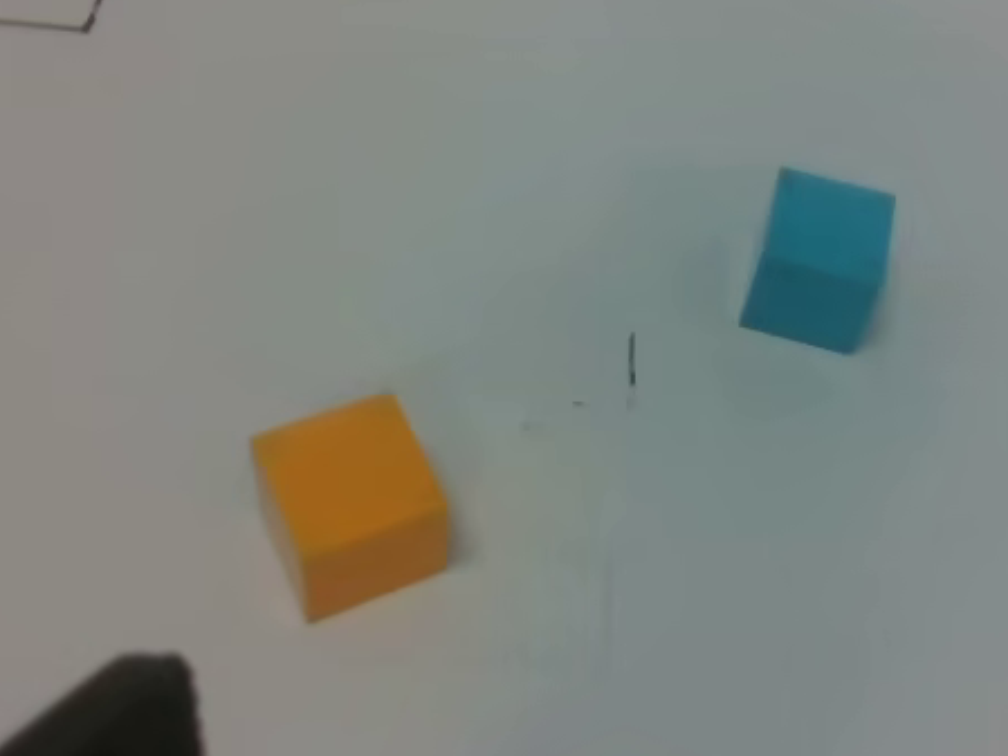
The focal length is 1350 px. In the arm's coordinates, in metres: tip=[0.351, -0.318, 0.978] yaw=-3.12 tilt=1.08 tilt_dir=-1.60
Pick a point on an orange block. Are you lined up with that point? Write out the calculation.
Orange block: pixel (351, 501)
Spot straight below the gripper: below the picture
Gap right in the picture ~ -0.057 m
Gap up in the picture ~ 0.148 m
Picture right, in the arm's axes = (cos(yaw), sin(yaw)) = (cos(-3.12), sin(-3.12)) = (-1.000, -0.022)
Picture up, in the arm's axes = (-sin(yaw), cos(yaw)) = (0.022, -1.000)
Move = gap right * picture right + gap up * picture up = -0.057 * (-1.000, -0.022) + 0.148 * (0.022, -1.000) = (0.060, -0.147) m
Goal = tip + move = (0.351, -0.318) + (0.060, -0.147) = (0.411, -0.465) m
Distance to move = sqrt(0.060**2 + (-0.147)**2) = 0.159 m
Lined up (within 0.02 m)? 0.159 >= 0.02, so no
